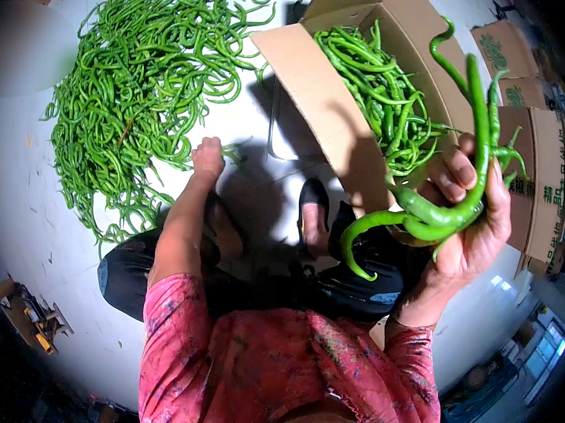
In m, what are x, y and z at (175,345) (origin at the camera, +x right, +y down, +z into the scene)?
(-0.115, 0.148, 0.183)

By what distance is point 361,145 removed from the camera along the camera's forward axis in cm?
30.9

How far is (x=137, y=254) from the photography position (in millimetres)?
293

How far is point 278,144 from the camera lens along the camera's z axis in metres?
0.54

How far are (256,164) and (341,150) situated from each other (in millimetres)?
376

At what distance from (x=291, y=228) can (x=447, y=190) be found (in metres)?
0.59

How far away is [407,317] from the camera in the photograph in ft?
0.88

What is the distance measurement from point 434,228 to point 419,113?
0.44 metres

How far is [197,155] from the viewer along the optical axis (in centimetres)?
51.3

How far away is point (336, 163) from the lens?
11.50 inches

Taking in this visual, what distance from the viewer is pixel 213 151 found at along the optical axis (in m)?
0.51

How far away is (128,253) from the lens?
0.28 m

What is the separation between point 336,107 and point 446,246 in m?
0.23

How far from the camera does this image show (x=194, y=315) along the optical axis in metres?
0.23

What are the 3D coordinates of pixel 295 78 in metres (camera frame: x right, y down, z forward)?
(0.021, -0.180, 0.254)

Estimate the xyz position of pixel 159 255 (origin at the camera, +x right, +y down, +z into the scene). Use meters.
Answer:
(-0.182, 0.066, 0.282)
